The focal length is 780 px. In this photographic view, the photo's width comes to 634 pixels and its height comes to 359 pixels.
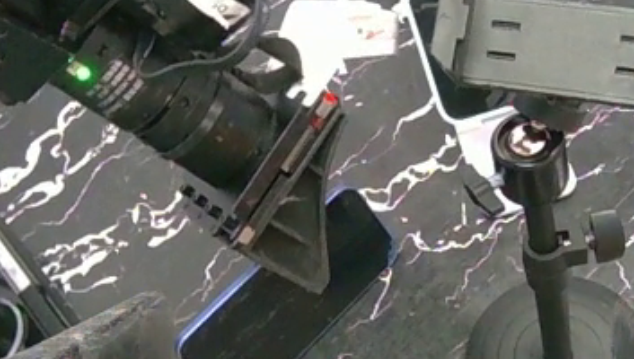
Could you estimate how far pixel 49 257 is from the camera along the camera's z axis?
2.026 ft

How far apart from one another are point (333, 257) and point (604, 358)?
0.176 m

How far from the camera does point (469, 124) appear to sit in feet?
1.796

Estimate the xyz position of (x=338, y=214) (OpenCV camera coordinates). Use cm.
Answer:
(1.5, 2.2, 48.5)

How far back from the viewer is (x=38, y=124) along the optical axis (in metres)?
0.700

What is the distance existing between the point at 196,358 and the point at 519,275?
20.5 centimetres

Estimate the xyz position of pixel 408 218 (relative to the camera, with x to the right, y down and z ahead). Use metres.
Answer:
(0.065, 0.027, 0.535)

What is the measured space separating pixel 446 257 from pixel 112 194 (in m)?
0.274

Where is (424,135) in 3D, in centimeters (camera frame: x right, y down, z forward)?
(8.0, -3.2, 56.8)

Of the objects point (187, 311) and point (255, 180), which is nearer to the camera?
point (255, 180)

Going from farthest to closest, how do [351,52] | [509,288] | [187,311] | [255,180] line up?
1. [187,311]
2. [509,288]
3. [351,52]
4. [255,180]

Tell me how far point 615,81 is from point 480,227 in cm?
30.8

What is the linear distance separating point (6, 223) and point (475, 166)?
14.67 inches

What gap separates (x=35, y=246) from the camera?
62.8 cm

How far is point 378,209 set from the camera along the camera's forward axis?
54.7cm

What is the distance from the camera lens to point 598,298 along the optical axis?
44.8cm

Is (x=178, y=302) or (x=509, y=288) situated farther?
(x=178, y=302)

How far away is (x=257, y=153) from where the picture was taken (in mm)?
420

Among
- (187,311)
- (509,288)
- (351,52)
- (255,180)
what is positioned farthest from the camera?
(187,311)

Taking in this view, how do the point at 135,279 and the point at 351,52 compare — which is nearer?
the point at 351,52

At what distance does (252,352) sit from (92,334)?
0.371 meters

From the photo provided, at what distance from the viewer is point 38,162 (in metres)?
0.675

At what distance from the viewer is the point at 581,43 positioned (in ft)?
0.713
